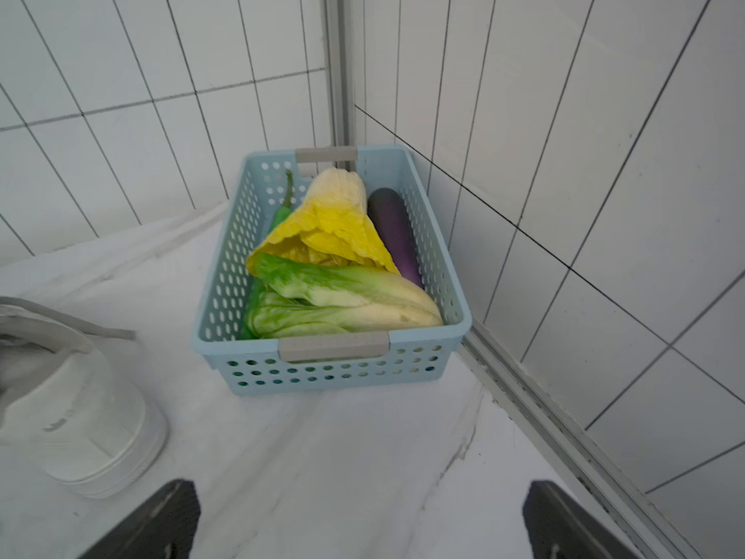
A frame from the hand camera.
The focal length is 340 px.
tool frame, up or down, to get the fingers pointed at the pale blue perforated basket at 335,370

down

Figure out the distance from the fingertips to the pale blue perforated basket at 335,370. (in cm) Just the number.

19.0

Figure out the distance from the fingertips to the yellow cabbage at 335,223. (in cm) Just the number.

25.4

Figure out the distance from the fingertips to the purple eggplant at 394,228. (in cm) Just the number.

33.2

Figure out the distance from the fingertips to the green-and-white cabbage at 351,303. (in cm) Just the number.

18.6

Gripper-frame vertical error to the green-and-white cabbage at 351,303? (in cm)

down 3.6

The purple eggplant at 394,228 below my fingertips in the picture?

no

